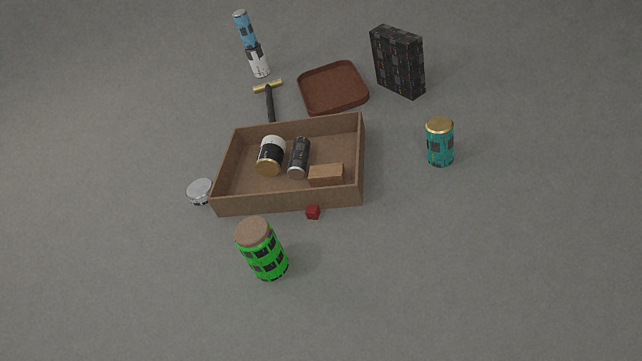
**Can you tell how far the hammer at (269, 96) is from the camera?**
around 145.2 cm

**Determine the distance from the hammer at (269, 96) to pixel (333, 36).**
around 46.4 cm

**So how far away from us is the can at (271, 156) in this picture?**
around 113.5 cm

**Tell me if pixel (333, 36) is beyond 390 cm from the camera. True or false?**
false

**pixel (298, 121) further than 60 cm from cam
True or false?**
true

**How far is pixel (397, 19) from where the picture was taken?**
around 168.1 cm

